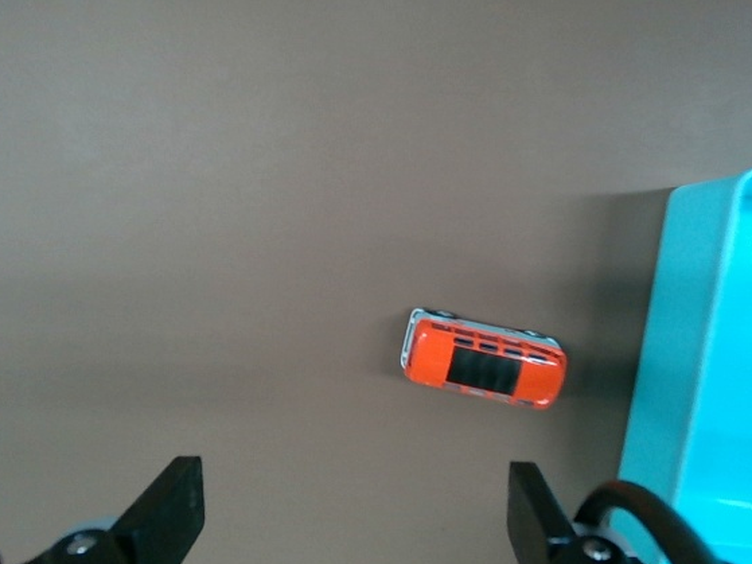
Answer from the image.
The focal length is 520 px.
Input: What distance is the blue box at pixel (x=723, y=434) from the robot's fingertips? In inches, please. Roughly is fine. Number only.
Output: 16
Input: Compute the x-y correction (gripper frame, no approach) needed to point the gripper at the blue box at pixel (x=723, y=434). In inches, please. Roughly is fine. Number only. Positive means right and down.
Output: [11, 4]
